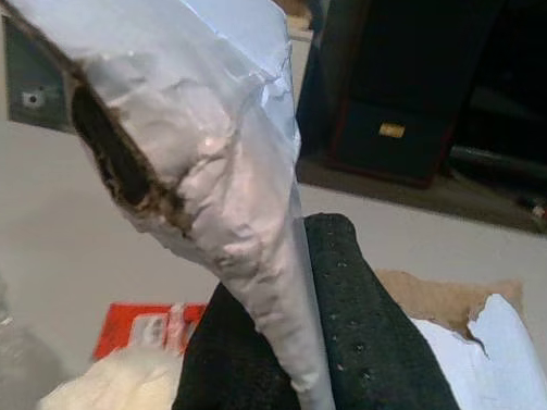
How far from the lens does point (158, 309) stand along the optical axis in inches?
10.84

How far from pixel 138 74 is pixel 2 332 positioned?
0.172m

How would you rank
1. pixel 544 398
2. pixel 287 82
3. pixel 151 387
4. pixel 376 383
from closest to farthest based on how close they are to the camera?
pixel 376 383 < pixel 287 82 < pixel 544 398 < pixel 151 387

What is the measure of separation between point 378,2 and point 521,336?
0.856 m

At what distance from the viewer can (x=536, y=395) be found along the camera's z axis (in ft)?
0.411

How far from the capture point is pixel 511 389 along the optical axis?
121mm

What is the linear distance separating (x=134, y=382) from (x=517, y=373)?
0.448 ft

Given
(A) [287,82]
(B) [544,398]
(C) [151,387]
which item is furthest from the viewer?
(C) [151,387]

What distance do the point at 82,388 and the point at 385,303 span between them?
0.158 m

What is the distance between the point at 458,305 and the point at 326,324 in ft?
0.312

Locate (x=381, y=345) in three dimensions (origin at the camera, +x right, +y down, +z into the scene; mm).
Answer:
(14, 19, 59)

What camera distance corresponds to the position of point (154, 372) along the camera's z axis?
0.179m

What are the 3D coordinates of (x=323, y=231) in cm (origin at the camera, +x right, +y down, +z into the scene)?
(0.9, 0.5, 8.0)

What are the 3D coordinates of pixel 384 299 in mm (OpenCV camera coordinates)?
(17, 14, 67)

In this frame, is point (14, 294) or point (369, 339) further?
point (14, 294)

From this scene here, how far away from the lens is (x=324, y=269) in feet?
0.226

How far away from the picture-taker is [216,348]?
0.207 feet

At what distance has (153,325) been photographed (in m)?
0.259

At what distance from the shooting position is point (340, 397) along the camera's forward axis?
0.056 metres

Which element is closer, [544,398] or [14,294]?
[544,398]

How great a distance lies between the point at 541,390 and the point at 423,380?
0.313ft

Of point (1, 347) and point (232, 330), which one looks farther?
point (1, 347)

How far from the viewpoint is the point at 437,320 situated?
0.128 metres
